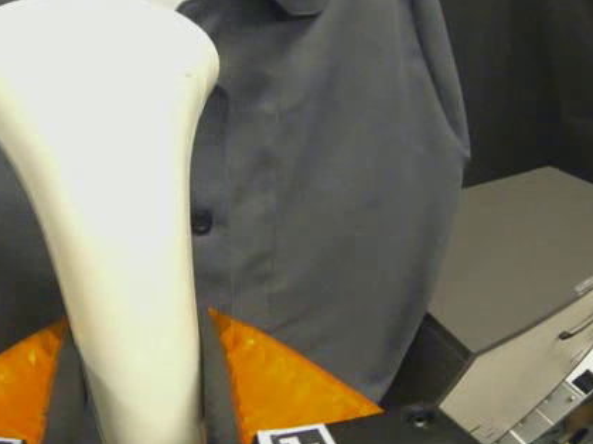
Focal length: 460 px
Q: Locate the dark grey button-front collared shirt with one point.
A: (327, 140)
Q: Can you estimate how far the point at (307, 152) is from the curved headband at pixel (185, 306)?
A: No curved headband in view, so I can't say.
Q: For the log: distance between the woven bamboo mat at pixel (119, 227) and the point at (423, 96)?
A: I don't see the woven bamboo mat anywhere in the frame.
Q: what's the real distance the point at (399, 291) to the point at (94, 335)
A: 36.4 cm
